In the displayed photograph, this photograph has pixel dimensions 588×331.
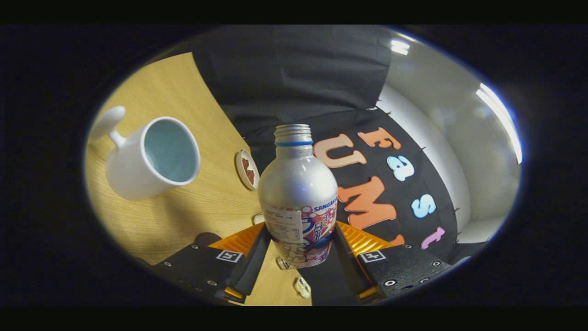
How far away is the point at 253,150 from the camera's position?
1038mm

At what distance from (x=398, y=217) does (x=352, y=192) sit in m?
0.367

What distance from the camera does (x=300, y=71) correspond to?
661 mm

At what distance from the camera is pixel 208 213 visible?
0.849ft

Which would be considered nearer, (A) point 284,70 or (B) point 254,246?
(B) point 254,246

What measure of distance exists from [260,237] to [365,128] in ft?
3.910

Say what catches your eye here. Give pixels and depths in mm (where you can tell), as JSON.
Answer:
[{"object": "silver bottle", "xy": [298, 197], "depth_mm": 99}, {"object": "black cloth wall", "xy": [298, 78], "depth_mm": 706}, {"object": "white cup", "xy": [151, 158]}, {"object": "wooden table", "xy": [183, 220], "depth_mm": 173}, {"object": "small round coaster", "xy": [247, 170]}]

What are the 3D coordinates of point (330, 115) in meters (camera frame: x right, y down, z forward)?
(0.249, -0.495, 1.070)

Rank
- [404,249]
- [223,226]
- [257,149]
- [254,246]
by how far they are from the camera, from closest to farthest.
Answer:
[404,249] → [254,246] → [223,226] → [257,149]

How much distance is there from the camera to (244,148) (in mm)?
756

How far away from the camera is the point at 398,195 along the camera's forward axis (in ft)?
2.623

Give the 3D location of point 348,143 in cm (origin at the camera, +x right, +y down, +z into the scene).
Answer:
(35.6, -23.1, 101.0)

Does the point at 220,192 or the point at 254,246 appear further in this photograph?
the point at 220,192

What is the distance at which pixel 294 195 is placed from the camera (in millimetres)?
99

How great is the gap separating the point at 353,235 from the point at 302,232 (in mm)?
43

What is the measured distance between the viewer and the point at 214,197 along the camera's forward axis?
310mm

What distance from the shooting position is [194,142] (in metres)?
0.129
